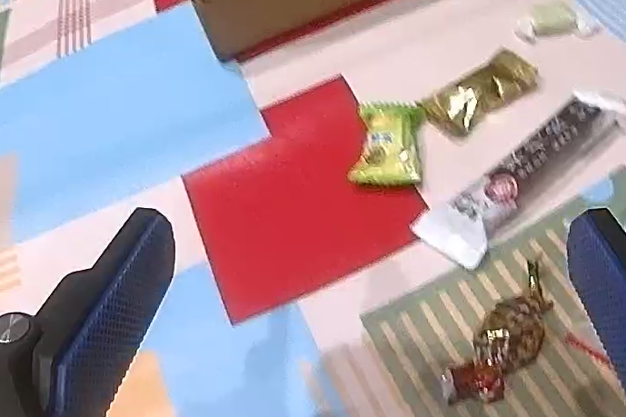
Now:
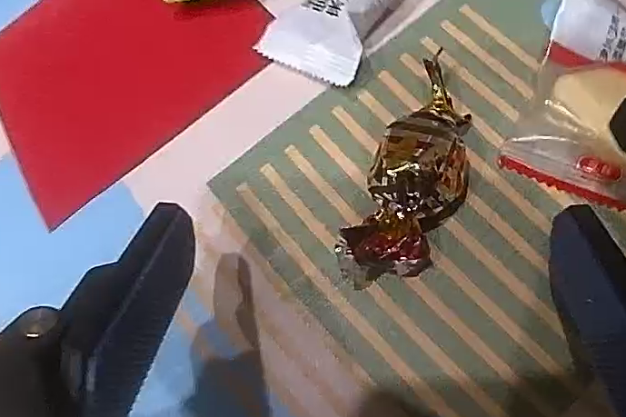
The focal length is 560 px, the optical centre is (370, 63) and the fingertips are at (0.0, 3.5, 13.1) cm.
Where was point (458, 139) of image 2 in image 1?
[539, 320]
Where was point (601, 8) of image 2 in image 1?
out of view
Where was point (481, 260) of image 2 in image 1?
[538, 401]
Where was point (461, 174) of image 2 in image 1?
[536, 343]
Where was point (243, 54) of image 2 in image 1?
[401, 230]
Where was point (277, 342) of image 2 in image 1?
out of view
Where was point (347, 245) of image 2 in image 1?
[450, 376]
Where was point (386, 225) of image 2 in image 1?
[479, 367]
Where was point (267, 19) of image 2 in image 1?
[422, 208]
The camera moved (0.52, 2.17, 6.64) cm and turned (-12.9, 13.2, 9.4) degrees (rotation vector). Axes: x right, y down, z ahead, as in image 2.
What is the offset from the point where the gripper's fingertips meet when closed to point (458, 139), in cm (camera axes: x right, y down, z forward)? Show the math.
Match in image 1: (539, 320)
Lens distortion: too large to triangulate
Depth by eye ≈ 13.1 cm
Right of the camera = (x - centre x) * depth / focal length = (458 - 370) * 13.1 / 560 = 2.1 cm
Down from the camera = (y - centre y) * depth / focal length = (139 - 63) * 13.1 / 560 = 1.8 cm
Offset = (right, down, depth) - fingertips = (2.1, 1.8, 13.1) - (0.0, 3.5, 13.1) = (2.1, -1.7, 0.0) cm
Is that point where the fingertips would close? maybe
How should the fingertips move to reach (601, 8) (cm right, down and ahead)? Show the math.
Match in image 1: out of view, so can't triangulate
Depth by eye ≈ 15.4 cm
Right of the camera ≈ 6.8 cm
Down from the camera ≈ -1.6 cm
Offset = (right, down, depth) - fingertips = (6.8, -1.6, 15.4) - (0.0, 3.5, 13.1) = (6.8, -5.1, 2.3) cm
Is that point where the fingertips would close? no
